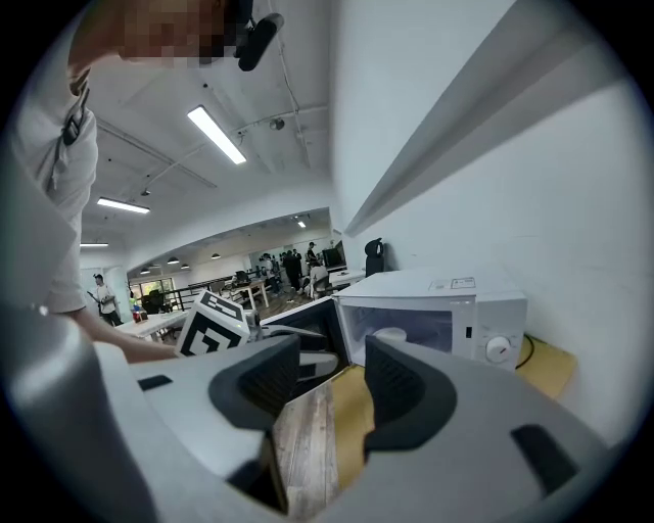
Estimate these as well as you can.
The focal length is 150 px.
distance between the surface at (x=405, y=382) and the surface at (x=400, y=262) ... 1281mm
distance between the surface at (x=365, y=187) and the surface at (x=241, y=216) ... 3170mm
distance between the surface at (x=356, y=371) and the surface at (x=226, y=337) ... 449mm
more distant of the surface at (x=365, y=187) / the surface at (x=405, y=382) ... the surface at (x=365, y=187)
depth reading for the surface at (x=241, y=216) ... 3257mm
